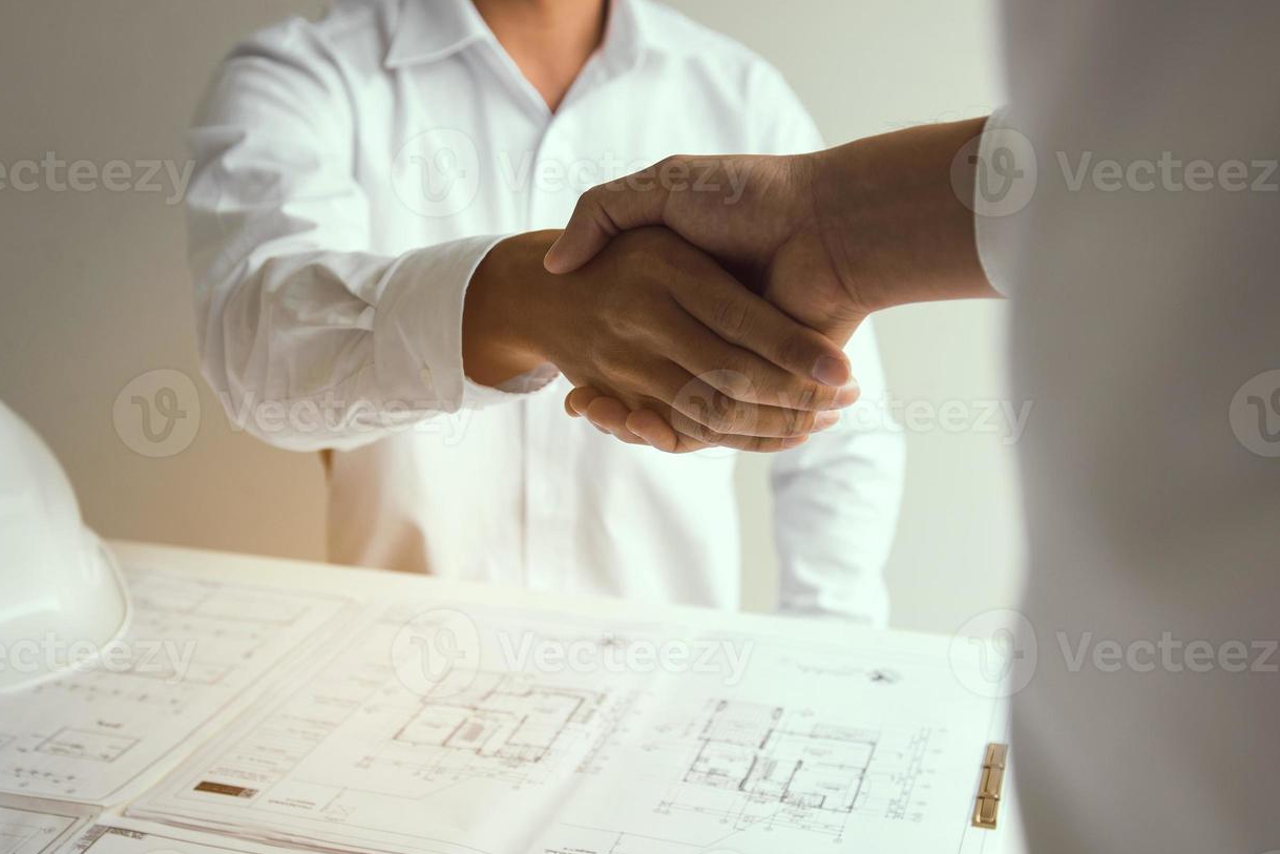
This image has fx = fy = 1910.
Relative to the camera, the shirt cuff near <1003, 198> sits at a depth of 28.6 inches.
